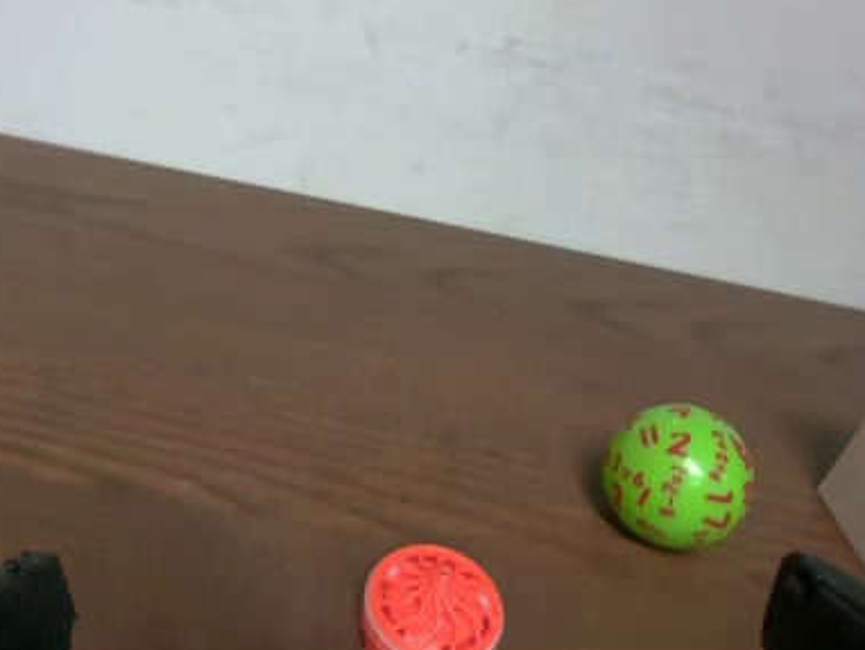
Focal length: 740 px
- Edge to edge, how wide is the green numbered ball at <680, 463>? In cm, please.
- 6.0cm
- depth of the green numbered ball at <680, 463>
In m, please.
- 0.316m
